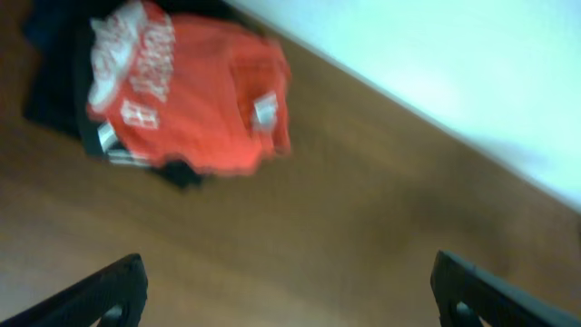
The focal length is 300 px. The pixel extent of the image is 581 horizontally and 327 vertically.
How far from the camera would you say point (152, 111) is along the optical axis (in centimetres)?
35.7

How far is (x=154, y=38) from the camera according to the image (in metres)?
0.366

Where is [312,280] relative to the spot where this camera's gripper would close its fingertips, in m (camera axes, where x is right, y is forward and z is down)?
(0.035, 0.387, 0.156)

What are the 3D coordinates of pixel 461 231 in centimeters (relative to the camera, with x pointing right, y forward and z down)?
(34.8, 60.0, 13.8)

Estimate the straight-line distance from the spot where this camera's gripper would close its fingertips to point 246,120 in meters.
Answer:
0.310

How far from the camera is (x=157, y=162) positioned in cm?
39.3

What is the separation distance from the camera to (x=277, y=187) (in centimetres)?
49.9

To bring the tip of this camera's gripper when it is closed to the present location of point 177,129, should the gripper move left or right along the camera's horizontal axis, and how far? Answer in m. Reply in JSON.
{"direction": "left", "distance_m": 0.142}

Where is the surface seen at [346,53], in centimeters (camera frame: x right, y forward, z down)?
(10.1, 54.5, -20.5)

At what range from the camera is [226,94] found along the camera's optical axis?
14.82 inches

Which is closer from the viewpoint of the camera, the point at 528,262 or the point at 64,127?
the point at 64,127

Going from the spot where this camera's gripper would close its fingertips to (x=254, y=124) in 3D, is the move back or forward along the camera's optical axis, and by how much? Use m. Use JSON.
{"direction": "forward", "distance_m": 0.291}

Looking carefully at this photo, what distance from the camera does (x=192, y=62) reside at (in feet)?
1.215

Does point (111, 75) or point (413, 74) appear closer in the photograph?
point (111, 75)

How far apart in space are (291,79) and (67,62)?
342mm

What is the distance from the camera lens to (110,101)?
345mm

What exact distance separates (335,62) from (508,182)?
49.0cm

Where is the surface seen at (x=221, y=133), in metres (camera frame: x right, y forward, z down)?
(-0.091, 0.380, -0.039)

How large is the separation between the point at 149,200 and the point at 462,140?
633 millimetres

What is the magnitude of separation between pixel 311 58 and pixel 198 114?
0.982 feet

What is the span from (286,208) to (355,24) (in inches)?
12.74

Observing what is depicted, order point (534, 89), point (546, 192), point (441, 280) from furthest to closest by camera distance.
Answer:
point (546, 192) > point (534, 89) > point (441, 280)

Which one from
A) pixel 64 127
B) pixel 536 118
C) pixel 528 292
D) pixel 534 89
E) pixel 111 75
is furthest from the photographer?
pixel 528 292

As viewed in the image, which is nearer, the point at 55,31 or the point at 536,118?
the point at 55,31

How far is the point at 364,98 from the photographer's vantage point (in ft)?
1.957

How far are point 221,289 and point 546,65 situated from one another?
0.574m

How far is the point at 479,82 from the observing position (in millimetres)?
489
